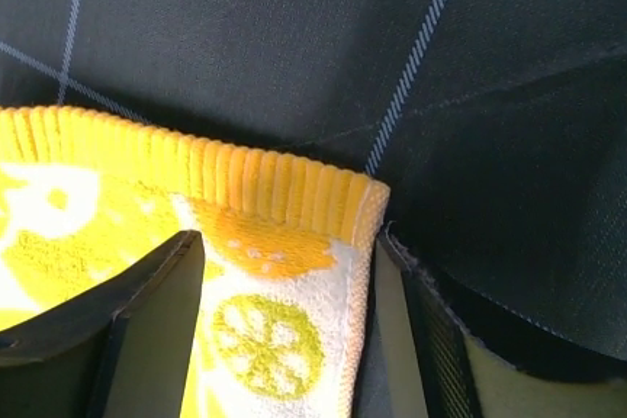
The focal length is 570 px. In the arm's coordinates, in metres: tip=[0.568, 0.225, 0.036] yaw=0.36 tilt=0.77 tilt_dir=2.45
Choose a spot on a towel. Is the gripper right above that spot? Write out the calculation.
Towel: at (44, 199)
Where the gripper would land: (293, 237)
Error right in the image ~ -0.085 m
Error up in the image ~ 0.002 m
Image right, in the arm's axes = (cos(yaw), sin(yaw)) = (cos(0.36), sin(0.36)) = (0.936, 0.352)
Image up, in the arm's axes = (-sin(yaw), cos(yaw)) = (-0.352, 0.936)
Move = error right * image right + error up * image up = -0.085 * (0.936, 0.352) + 0.002 * (-0.352, 0.936) = (-0.080, -0.028) m
New position = tip + move = (0.568, 0.225) + (-0.080, -0.028) = (0.488, 0.197) m
Distance to move = sqrt((-0.080)**2 + (-0.028)**2) = 0.085 m
Lined up (within 0.02 m)? 0.085 >= 0.02, so no
